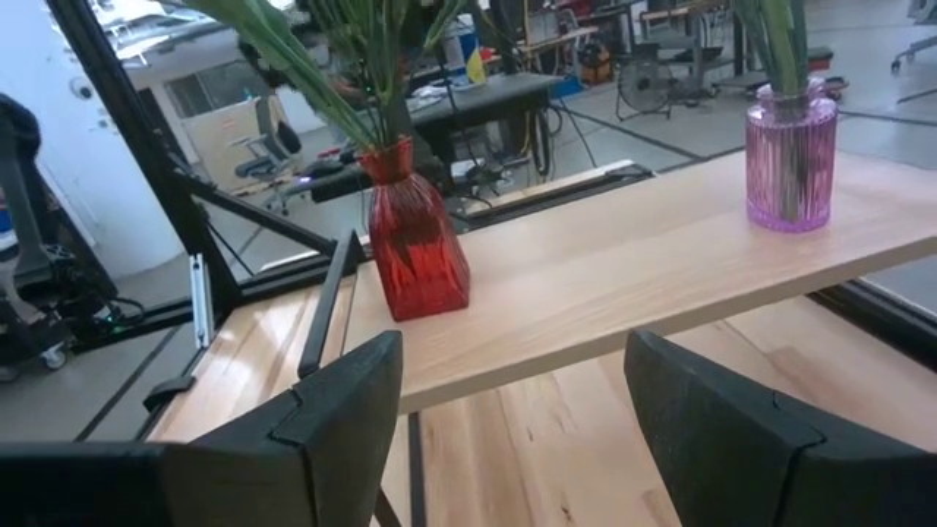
For the TCP to aim directly at the purple vase at (x=792, y=119), the required in-plane correction is 17.3 cm right and 4.0 cm up.
Projected onto the approach axis, the distance from the fingertips to the purple vase at (x=792, y=119) comes to 18.5 cm.
The gap from the gripper tips to the red vase at (x=420, y=262) is around 19.5 cm.
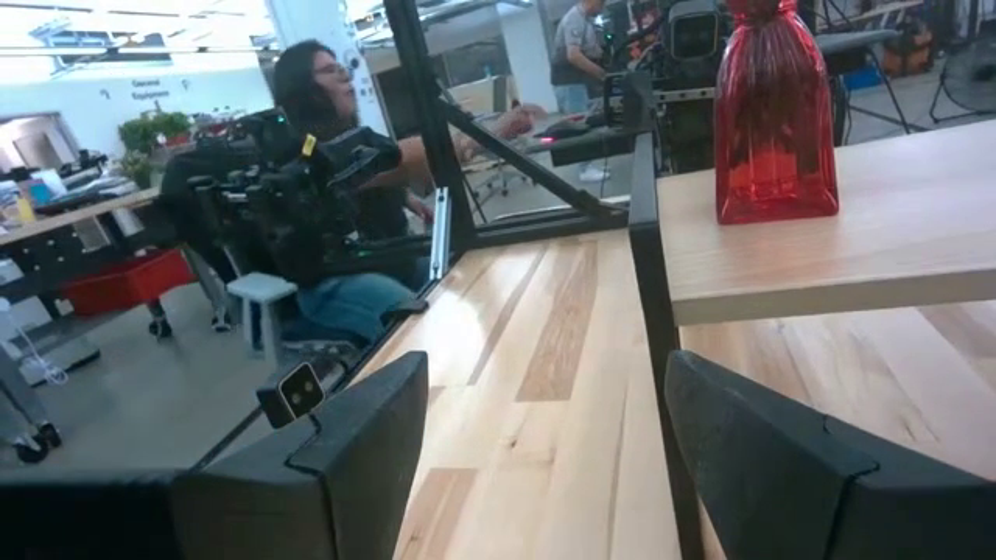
For the TCP to aim directly at the red vase at (x=775, y=178), the required in-plane correction is 11.8 cm right and 1.9 cm up.
Projected onto the approach axis, the distance from the fingertips to the red vase at (x=775, y=178) comes to 14.1 cm.
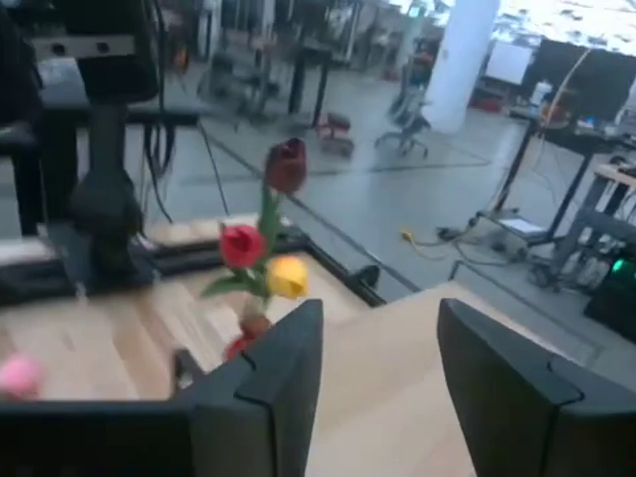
Projected onto the approach axis, the distance from the fingertips to the leaf at (x=228, y=284) comes to 24.8 cm.
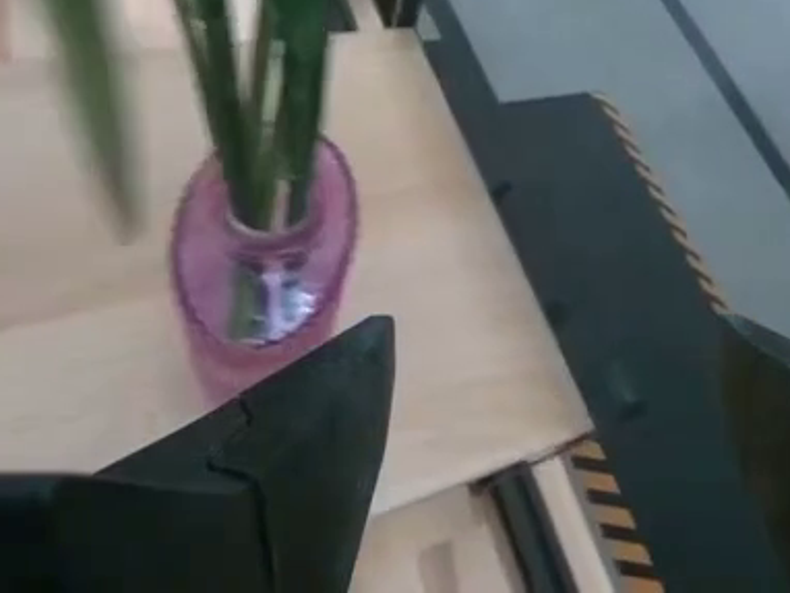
Projected onto the approach axis, the distance from the fingertips to the purple vase at (x=292, y=261) comes to 5.2 cm.
